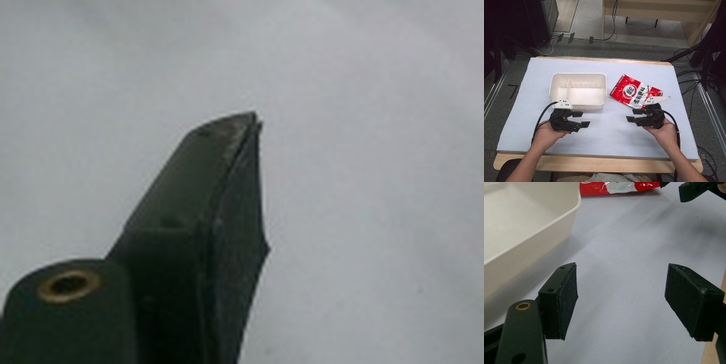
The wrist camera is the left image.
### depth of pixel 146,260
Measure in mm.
Looks like 74 mm.

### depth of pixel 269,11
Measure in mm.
Looks like 222 mm.

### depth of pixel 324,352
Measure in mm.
Looks like 160 mm.

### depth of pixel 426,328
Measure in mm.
Looks like 152 mm.

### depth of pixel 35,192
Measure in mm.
Looks like 224 mm.

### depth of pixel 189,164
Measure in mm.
Looks like 89 mm.

